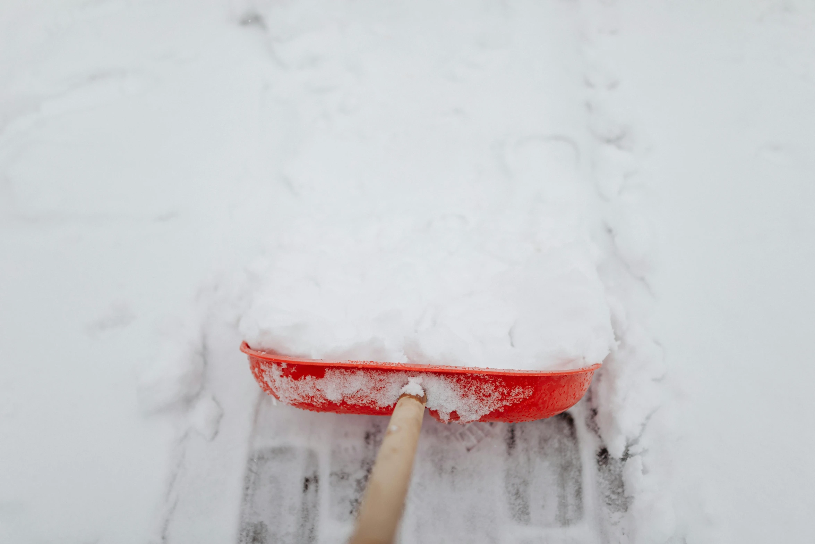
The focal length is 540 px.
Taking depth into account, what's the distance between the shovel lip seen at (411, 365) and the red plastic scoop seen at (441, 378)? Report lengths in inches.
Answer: 1.8 in
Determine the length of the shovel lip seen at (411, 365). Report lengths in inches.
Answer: 17.2 in
